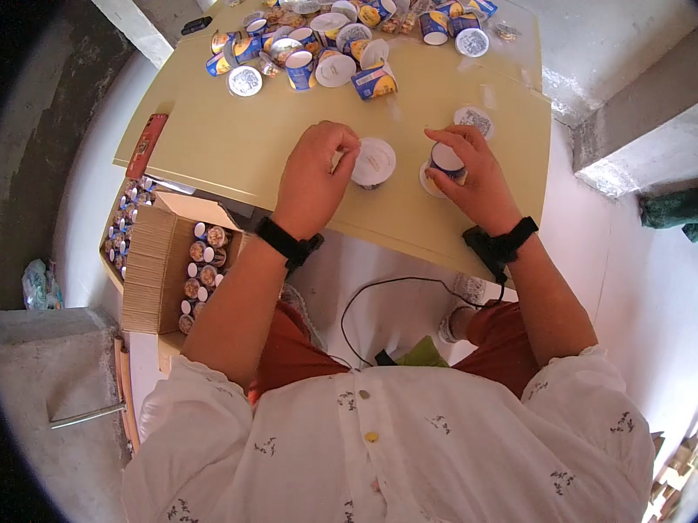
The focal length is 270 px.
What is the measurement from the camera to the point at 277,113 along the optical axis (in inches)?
16.63

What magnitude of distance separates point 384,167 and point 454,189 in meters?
0.10

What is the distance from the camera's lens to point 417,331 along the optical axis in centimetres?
80.3

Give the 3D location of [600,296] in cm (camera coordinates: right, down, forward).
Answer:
(102.7, 15.0, 73.4)

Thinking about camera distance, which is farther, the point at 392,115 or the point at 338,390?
the point at 392,115

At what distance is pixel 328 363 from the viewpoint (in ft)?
1.43

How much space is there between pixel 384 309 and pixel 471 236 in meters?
0.51

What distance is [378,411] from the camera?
229 mm

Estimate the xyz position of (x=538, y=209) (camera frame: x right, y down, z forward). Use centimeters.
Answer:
(31.5, -8.9, 36.2)

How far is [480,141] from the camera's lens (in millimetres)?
276

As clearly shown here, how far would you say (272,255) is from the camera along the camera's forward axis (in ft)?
0.89

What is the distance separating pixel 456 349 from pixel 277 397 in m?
0.68

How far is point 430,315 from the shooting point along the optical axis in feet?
2.64

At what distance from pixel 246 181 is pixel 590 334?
561 mm

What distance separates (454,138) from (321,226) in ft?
0.61

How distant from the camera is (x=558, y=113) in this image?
771mm

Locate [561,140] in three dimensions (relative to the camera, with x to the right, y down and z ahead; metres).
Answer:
(0.916, -0.546, 0.813)

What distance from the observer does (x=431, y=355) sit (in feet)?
1.64

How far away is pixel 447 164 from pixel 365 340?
0.63 m
